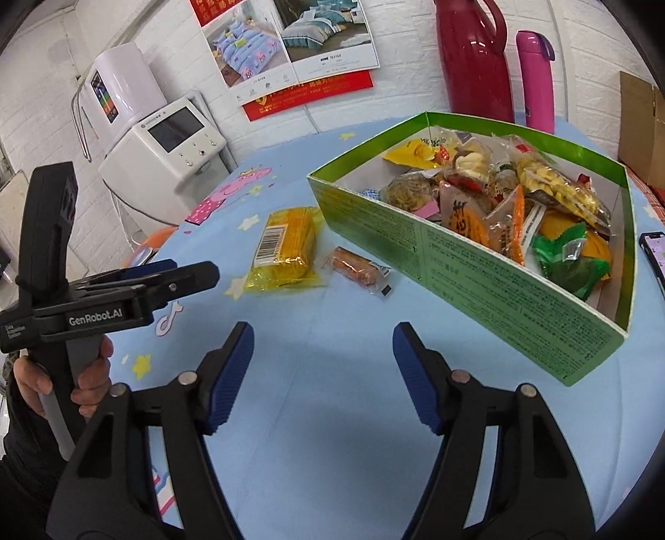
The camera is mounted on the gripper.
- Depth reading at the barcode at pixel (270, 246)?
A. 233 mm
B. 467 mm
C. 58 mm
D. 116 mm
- A
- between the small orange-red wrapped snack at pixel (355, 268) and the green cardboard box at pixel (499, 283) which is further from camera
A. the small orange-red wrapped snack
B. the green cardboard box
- A
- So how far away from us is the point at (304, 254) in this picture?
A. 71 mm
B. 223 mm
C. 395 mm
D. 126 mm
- B
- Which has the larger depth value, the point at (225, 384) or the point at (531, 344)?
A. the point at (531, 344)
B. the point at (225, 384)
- A
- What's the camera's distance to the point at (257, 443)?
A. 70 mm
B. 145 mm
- B
